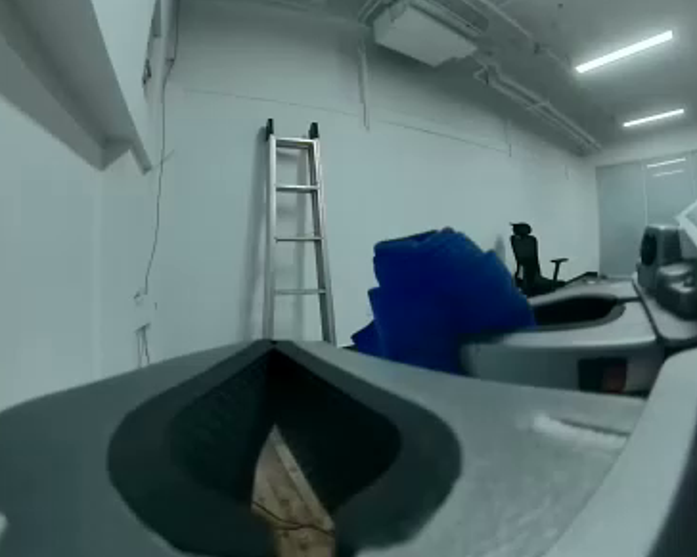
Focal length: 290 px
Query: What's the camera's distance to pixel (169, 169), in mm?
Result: Around 1600 mm
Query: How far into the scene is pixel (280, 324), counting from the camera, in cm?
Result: Around 225.0 cm
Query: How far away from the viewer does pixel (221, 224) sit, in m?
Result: Around 1.880 m
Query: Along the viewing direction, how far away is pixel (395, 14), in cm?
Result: Around 184.6 cm
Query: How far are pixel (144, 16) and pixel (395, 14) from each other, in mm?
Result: Around 2156 mm
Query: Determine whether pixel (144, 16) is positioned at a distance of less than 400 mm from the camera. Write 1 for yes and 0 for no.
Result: 0
